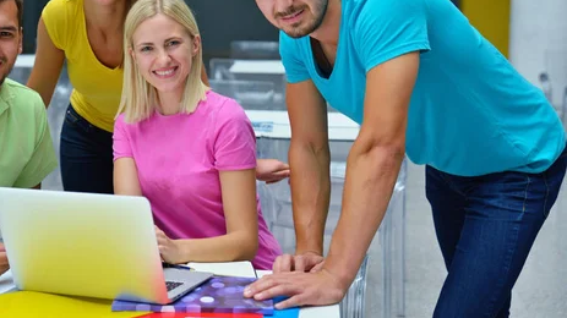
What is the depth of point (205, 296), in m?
1.745
